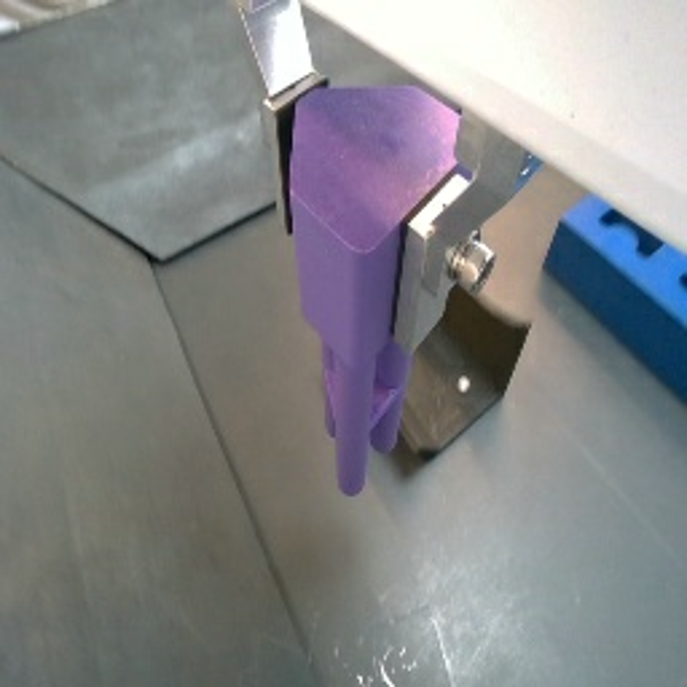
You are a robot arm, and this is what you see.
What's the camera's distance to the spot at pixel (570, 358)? It's about 384 mm away.
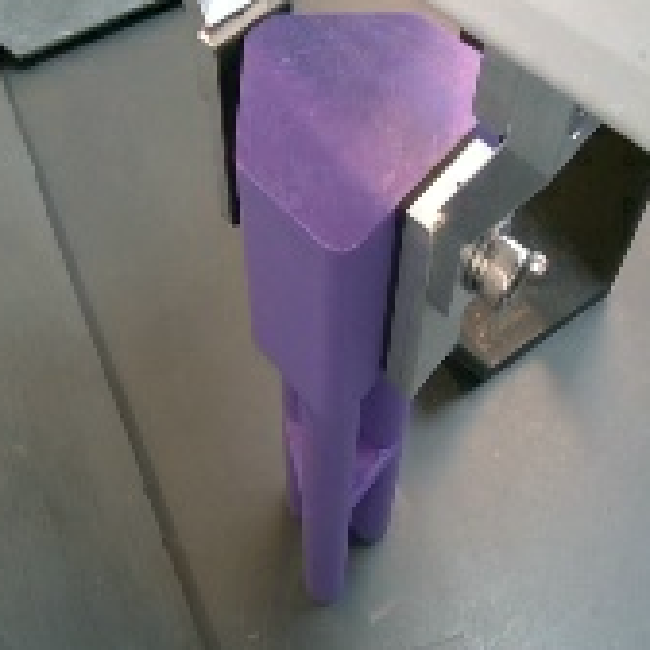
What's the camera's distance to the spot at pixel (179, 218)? It's about 323 mm away.
